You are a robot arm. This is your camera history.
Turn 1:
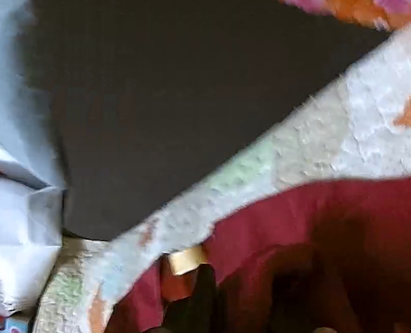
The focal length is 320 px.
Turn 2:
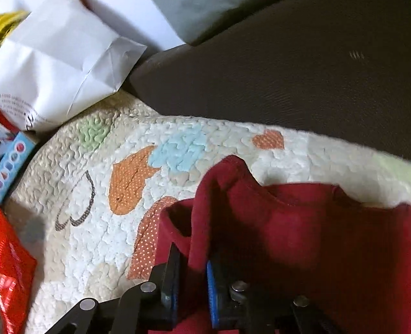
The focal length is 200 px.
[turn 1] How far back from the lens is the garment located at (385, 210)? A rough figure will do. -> around 132 millimetres
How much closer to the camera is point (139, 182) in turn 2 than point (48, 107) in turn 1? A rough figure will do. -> 92 millimetres
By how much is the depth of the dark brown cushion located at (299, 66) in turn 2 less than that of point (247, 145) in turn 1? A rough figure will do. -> 119 millimetres
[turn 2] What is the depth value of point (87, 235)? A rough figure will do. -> around 214 millimetres
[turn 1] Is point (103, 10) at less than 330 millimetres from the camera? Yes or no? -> yes
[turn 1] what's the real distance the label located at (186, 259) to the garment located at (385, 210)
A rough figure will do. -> around 171 millimetres
